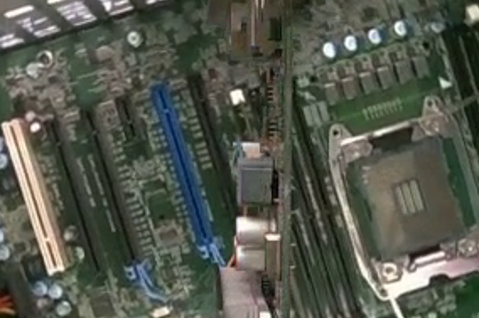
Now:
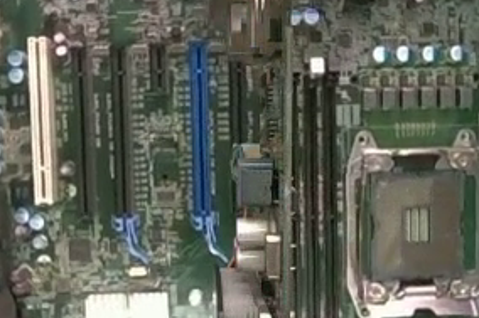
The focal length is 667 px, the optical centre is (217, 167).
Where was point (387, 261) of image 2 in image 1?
[391, 239]
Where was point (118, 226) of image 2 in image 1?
[131, 274]
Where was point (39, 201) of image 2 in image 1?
[52, 270]
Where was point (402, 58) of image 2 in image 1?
[351, 47]
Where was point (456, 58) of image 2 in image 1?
[401, 33]
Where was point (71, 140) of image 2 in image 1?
[67, 206]
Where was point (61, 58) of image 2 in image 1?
[37, 133]
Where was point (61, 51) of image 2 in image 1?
[35, 127]
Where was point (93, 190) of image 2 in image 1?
[99, 248]
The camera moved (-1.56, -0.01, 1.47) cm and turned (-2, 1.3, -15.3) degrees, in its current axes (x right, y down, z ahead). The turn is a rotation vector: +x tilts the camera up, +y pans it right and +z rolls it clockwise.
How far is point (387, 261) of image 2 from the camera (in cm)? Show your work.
Match in image 1: (391, 239)
Lens distortion: small
With the camera's turn undone = (391, 239) rotated by (2, -1.3, 15.3) degrees = (353, 256)
Parallax in x = 353 - 387 = -34 px
Pixels from centre = 353 - 217 = 136 px
Depth = (focal length * move right - pixels from centre * move ahead) / parallax = (667 * (-1.56) - 136 * 1.47) / (-34) = (-1040.52 - 199.92) / (-34) = -1240.44 / (-34) = 36.5 cm
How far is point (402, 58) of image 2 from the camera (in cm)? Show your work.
Match in image 1: (351, 47)
Lens distortion: small
With the camera's turn undone = (351, 47) rotated by (2, -1.3, 15.3) degrees = (366, 61)
Parallax in x = 366 - 402 = -36 px
Pixels from centre = 366 - 217 = 149 px
Depth = (focal length * move right - pixels from centre * move ahead) / parallax = (667 * (-1.56) - 149 * 1.47) / (-36) = (-1040.52 - 219.03) / (-36) = -1259.55 / (-36) = 35.0 cm
